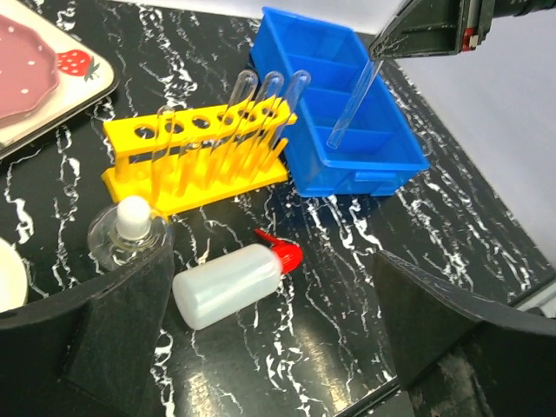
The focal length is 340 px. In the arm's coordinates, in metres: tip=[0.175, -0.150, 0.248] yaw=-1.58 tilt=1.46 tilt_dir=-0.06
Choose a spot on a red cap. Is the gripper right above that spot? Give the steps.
Red cap: at (290, 254)
Going straight down, the gripper lands at: (188, 354)
Error right in the image ≈ 0.095 m
Error up in the image ≈ 0.111 m
Image right, in the arm's axes = (cos(yaw), sin(yaw)) = (cos(-1.58), sin(-1.58)) = (-0.009, -1.000)
Image up, in the arm's axes = (-sin(yaw), cos(yaw)) = (1.000, -0.009)
Move = error right · image right + error up · image up = 0.095 · (-0.009, -1.000) + 0.111 · (1.000, -0.009) = (0.110, -0.096) m
Target = tip + move = (0.175, -0.150) + (0.110, -0.096) = (0.285, -0.246) m
Distance to move = √(0.110² + (-0.096)²) = 0.146 m
Lined up (within 0.02 m)? 0.146 ≥ 0.02, so no
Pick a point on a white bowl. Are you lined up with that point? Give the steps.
White bowl: at (12, 268)
Going straight down, the gripper lands at: (188, 354)
Error right in the image ≈ -0.153 m
Error up in the image ≈ 0.040 m
Image right, in the arm's axes = (cos(yaw), sin(yaw)) = (cos(-1.58), sin(-1.58)) = (-0.009, -1.000)
Image up, in the arm's axes = (-sin(yaw), cos(yaw)) = (1.000, -0.009)
Move = error right · image right + error up · image up = -0.153 · (-0.009, -1.000) + 0.040 · (1.000, -0.009) = (0.041, 0.153) m
Target = tip + move = (0.175, -0.150) + (0.041, 0.153) = (0.216, 0.003) m
Distance to move = √(0.041² + 0.153²) = 0.158 m
Lined up (within 0.02 m)? 0.158 ≥ 0.02, so no
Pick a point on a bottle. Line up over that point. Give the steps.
Bottle: at (222, 286)
Going straight down, the gripper lands at: (188, 354)
Error right in the image ≈ 0.016 m
Error up in the image ≈ 0.055 m
Image right, in the arm's axes = (cos(yaw), sin(yaw)) = (cos(-1.58), sin(-1.58)) = (-0.009, -1.000)
Image up, in the arm's axes = (-sin(yaw), cos(yaw)) = (1.000, -0.009)
Move = error right · image right + error up · image up = 0.016 · (-0.009, -1.000) + 0.055 · (1.000, -0.009) = (0.055, -0.016) m
Target = tip + move = (0.175, -0.150) + (0.055, -0.016) = (0.230, -0.166) m
Distance to move = √(0.055² + (-0.016)²) = 0.057 m
Lined up before moving (within 0.02 m)? 0.057 ≥ 0.02, so no
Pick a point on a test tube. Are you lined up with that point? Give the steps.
Test tube: at (369, 73)
Going straight down, the gripper lands at: (188, 354)
Error right in the image ≈ 0.121 m
Error up in the image ≈ 0.255 m
Image right, in the arm's axes = (cos(yaw), sin(yaw)) = (cos(-1.58), sin(-1.58)) = (-0.009, -1.000)
Image up, in the arm's axes = (-sin(yaw), cos(yaw)) = (1.000, -0.009)
Move = error right · image right + error up · image up = 0.121 · (-0.009, -1.000) + 0.255 · (1.000, -0.009) = (0.254, -0.123) m
Target = tip + move = (0.175, -0.150) + (0.254, -0.123) = (0.429, -0.273) m
Distance to move = √(0.254² + (-0.123)²) = 0.282 m
Lined up (within 0.02 m)? 0.282 ≥ 0.02, so no
